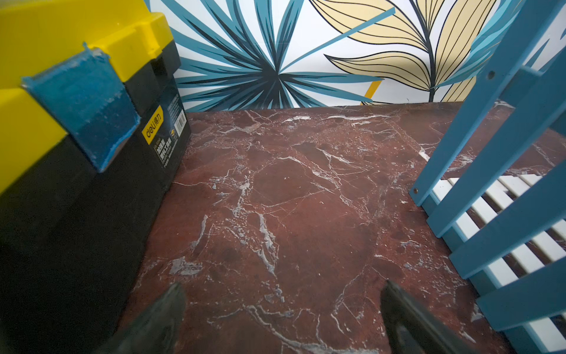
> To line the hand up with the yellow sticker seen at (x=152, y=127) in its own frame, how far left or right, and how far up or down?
144 mm left; 34 mm up.
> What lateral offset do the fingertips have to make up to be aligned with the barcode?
149 mm left.
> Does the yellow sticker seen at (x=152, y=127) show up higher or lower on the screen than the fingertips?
Higher.
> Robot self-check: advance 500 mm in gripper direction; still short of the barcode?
No.
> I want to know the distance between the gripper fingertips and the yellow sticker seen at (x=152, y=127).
Around 215 mm.
